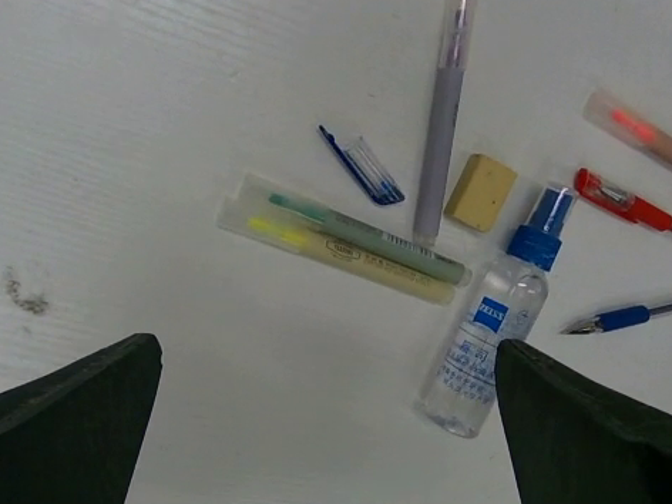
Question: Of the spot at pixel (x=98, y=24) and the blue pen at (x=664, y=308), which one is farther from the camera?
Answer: The blue pen at (x=664, y=308), it's more distant.

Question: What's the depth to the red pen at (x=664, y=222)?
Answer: I'd estimate 29.6 centimeters.

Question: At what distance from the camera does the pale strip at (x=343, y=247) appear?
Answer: 25.6 centimeters or so.

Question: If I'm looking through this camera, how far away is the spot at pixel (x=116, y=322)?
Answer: Looks like 24.0 centimeters.

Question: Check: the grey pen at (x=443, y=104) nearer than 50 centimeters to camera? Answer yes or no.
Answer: yes

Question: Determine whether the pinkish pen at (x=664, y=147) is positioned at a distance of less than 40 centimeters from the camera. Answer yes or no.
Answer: yes

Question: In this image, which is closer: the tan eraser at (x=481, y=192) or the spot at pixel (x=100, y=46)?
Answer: That would be the spot at pixel (x=100, y=46).

